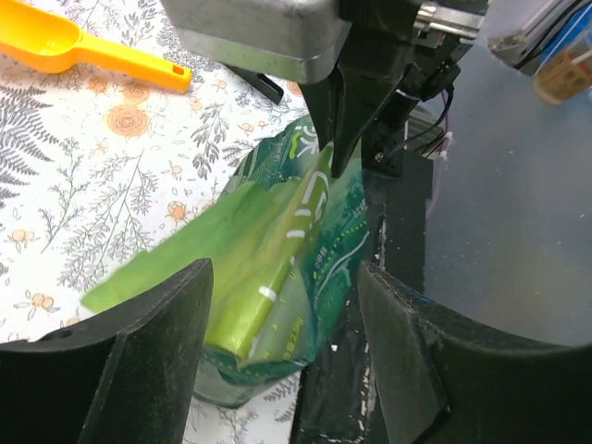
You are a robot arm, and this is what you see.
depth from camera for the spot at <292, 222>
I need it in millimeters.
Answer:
Roughly 164mm.
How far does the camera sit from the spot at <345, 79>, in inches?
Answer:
Roughly 5.7in.
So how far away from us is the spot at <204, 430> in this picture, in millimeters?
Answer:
Roughly 289mm.
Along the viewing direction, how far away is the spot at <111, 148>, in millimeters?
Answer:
Roughly 366mm.
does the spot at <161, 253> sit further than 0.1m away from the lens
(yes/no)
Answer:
Yes.
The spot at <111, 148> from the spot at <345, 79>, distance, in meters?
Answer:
Roughly 0.301m.
